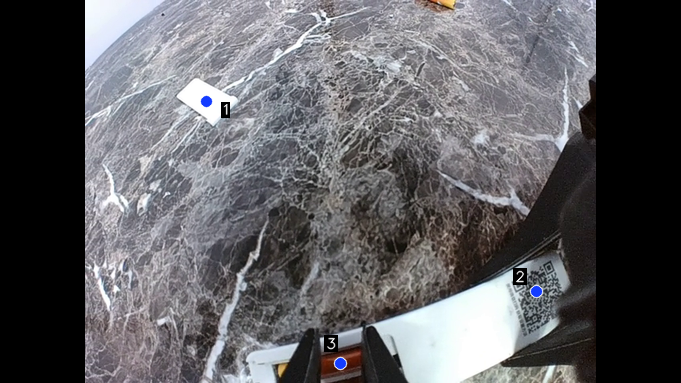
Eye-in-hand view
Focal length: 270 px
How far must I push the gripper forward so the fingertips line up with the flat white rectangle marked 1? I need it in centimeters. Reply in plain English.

About 13.3 cm.

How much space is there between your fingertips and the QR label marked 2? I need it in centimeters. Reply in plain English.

Something like 8.5 cm.

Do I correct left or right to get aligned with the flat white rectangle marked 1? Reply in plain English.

Confirmed: left.

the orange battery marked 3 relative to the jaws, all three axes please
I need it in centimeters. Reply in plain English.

Approximately 0.0 cm to the right, 0.7 cm down and 0.8 cm back.

